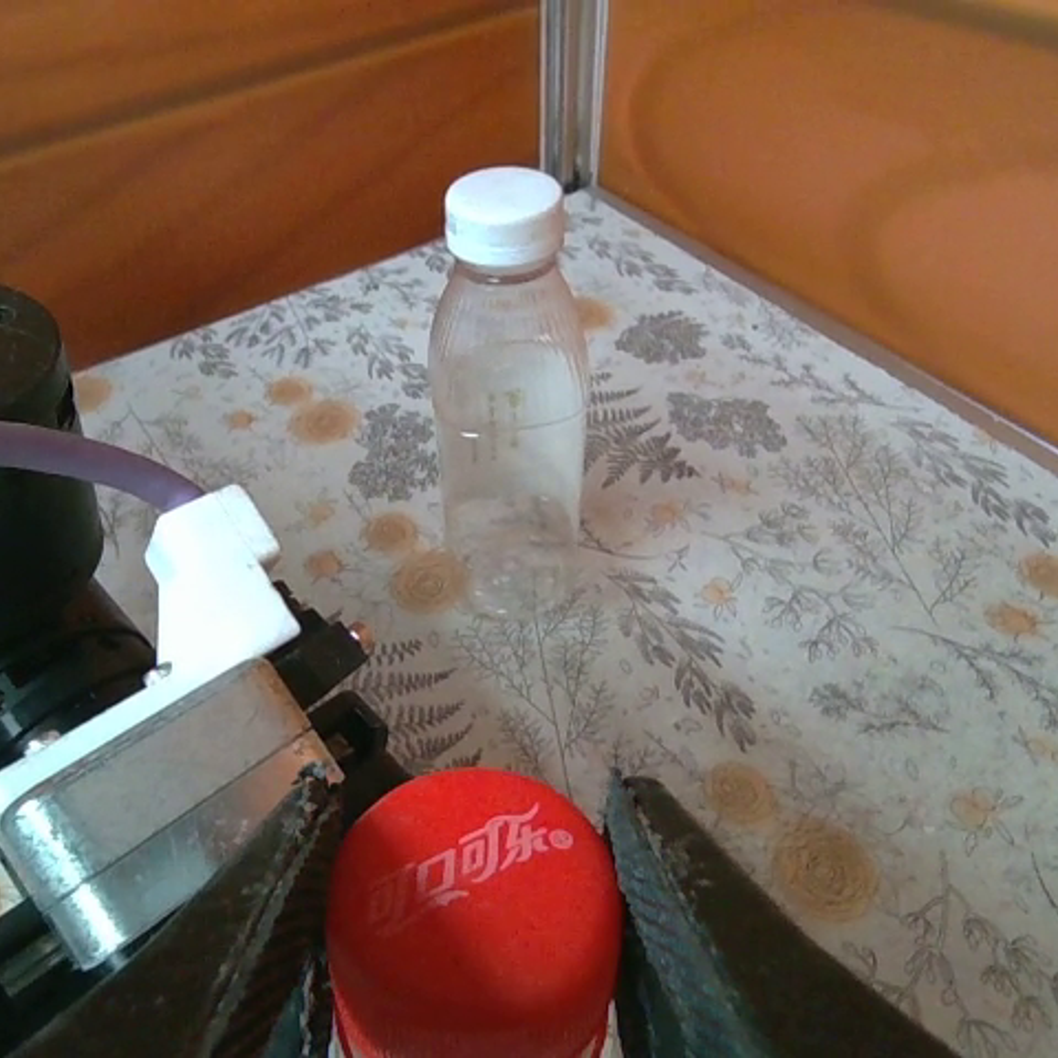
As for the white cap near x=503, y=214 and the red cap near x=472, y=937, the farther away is the white cap.
